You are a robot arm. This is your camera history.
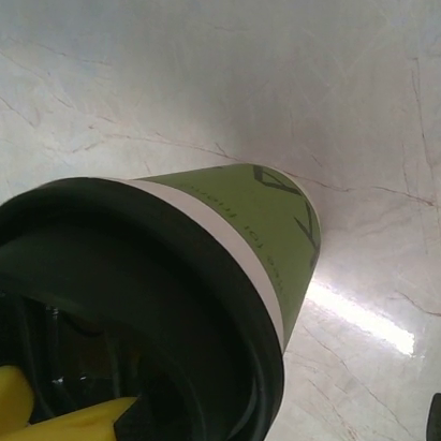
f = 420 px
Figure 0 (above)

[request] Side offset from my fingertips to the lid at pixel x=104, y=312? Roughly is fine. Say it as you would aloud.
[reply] left: three centimetres
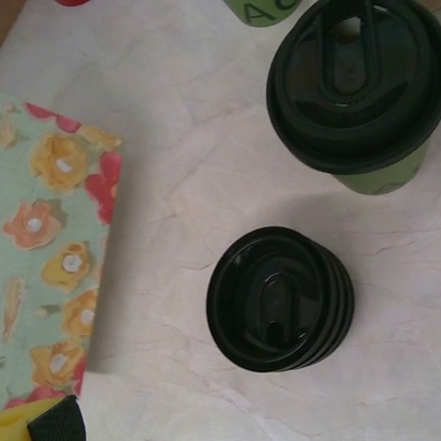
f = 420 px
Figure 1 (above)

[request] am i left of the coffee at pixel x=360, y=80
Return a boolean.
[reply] true
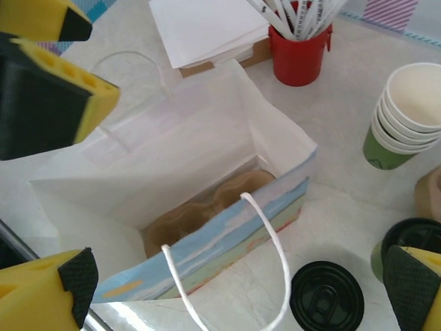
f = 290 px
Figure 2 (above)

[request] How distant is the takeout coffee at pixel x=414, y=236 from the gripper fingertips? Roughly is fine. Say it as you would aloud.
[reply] thirty centimetres
